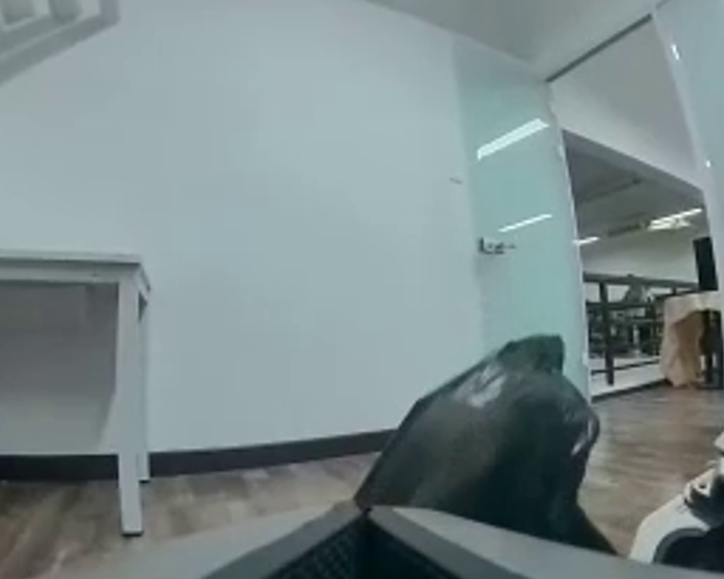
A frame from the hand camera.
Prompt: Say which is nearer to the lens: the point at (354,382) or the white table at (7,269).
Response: Pretty sure it's the white table at (7,269).

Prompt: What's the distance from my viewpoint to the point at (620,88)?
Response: That's 3.06 m.

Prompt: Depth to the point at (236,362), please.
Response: About 1.78 m.

